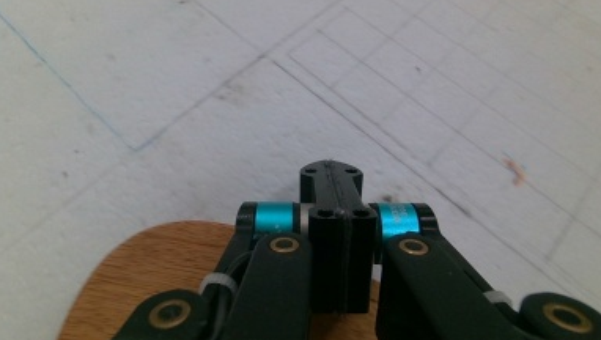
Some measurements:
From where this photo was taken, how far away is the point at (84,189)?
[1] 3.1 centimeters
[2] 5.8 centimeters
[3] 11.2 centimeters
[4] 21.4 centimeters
3
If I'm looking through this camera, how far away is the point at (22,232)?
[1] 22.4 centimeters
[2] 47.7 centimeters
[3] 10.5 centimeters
3
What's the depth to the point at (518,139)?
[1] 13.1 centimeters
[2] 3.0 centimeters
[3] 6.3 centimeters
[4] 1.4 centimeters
1
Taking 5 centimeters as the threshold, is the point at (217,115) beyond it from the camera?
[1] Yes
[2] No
1
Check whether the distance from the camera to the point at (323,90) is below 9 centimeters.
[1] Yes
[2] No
2
